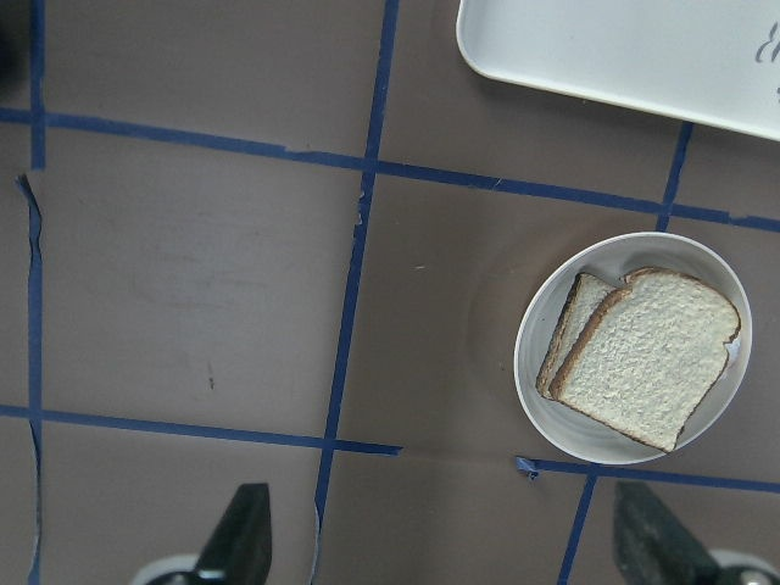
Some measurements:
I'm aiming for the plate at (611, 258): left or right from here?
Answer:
right
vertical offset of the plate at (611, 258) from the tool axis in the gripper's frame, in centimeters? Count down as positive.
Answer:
-5.2
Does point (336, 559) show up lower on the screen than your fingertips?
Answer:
yes
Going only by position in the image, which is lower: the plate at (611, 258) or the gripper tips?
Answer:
the gripper tips
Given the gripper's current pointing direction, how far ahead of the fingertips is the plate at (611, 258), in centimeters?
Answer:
30.7
